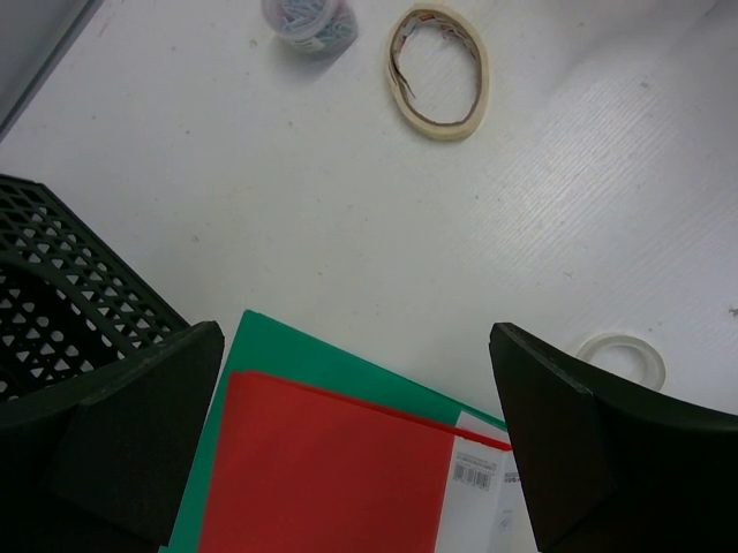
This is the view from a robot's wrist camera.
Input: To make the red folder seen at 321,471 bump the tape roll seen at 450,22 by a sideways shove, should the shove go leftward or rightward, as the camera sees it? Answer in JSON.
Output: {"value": "rightward"}
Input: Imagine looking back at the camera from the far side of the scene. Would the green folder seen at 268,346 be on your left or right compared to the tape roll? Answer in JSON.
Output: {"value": "right"}
